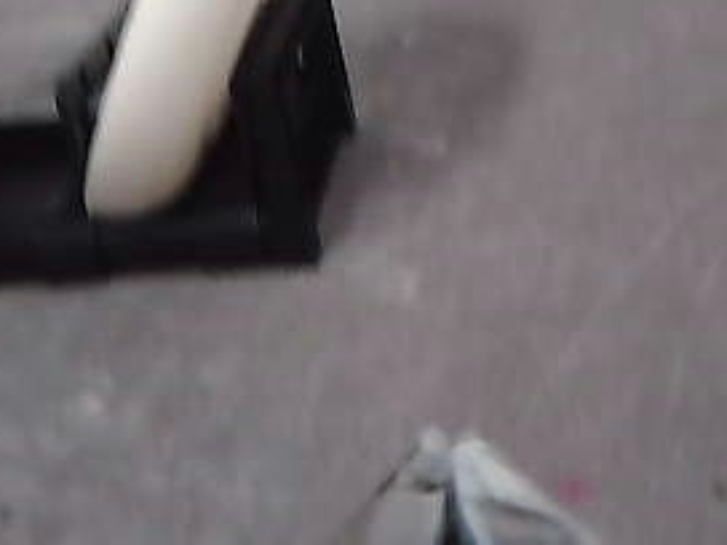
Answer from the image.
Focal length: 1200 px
<question>Estimate how far the spot at <38, 166> lies from the spot at <118, 121> in the physical scene. Answer in inches. Round it. Answer in a sentence.</question>
<answer>The direct distance between the spot at <118, 121> and the spot at <38, 166> works out to 6 inches.</answer>
<question>Estimate the distance from the camera to the spot at <362, 524>. Answer in inches. Round it. Answer in a sentence.</question>
<answer>The distance between the lens and the spot at <362, 524> is 4 inches.</answer>
<question>Please tell me whether the spot at <20, 225> or the spot at <73, 527> is farther from the camera. Answer in a sentence.</question>
<answer>Of the spot at <20, 225> and the spot at <73, 527>, the more remote from the camera is the spot at <20, 225>.</answer>
<question>Which has the larger distance to the camera, the spot at <38, 166> or the spot at <102, 124>? Answer in a sentence.</question>
<answer>Seen from the camera, of the spot at <38, 166> and the spot at <102, 124> the further one is the spot at <38, 166>.</answer>
<question>distance camera the spot at <153, 65>
Answer in inches. Round it. Answer in a sentence.</question>
<answer>The spot at <153, 65> appears at a camera distance of 15 inches.</answer>
